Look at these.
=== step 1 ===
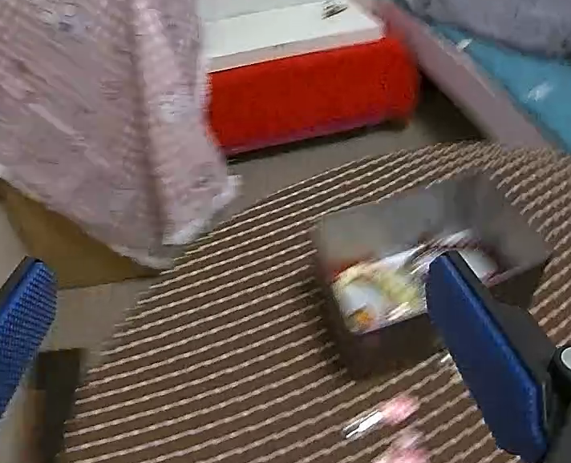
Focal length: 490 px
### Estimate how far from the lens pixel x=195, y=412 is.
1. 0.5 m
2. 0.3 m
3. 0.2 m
2

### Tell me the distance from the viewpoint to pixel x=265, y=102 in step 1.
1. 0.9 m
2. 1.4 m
2

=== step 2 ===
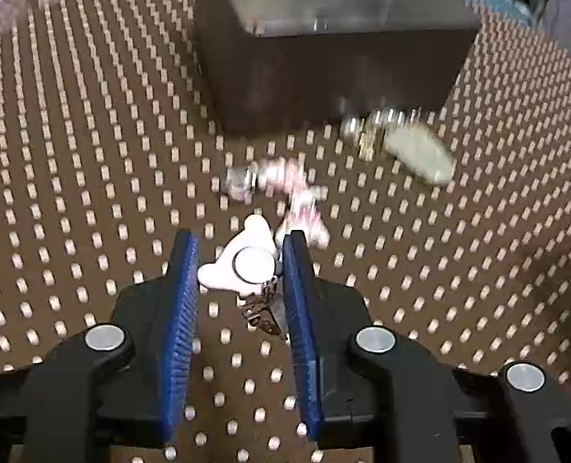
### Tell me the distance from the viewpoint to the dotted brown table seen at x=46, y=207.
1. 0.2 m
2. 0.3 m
1

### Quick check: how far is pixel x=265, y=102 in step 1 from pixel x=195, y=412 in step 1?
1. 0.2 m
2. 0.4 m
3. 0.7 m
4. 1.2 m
4

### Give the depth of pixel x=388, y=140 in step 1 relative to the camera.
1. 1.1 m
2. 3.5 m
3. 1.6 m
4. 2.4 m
3

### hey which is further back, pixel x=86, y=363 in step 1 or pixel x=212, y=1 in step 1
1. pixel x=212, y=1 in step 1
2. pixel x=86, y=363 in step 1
1

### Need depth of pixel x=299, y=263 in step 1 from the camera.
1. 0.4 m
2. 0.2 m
1

